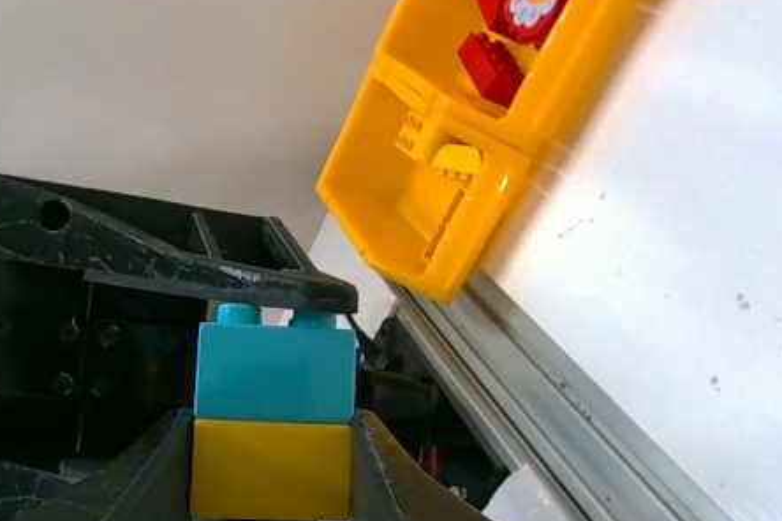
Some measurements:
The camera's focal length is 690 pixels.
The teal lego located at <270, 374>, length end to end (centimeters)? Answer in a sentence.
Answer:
I'd say 3.1 centimeters.
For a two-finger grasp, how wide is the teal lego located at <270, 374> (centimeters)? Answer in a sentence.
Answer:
It measures about 1.9 centimeters.
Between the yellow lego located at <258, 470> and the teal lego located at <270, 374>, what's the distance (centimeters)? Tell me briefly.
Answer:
Best guess: 1.9 centimeters.
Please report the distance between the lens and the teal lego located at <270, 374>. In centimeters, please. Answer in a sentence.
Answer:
Its depth is about 13.9 centimeters.
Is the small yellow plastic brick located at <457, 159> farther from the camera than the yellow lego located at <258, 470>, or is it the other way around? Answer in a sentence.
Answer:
My answer is the small yellow plastic brick.
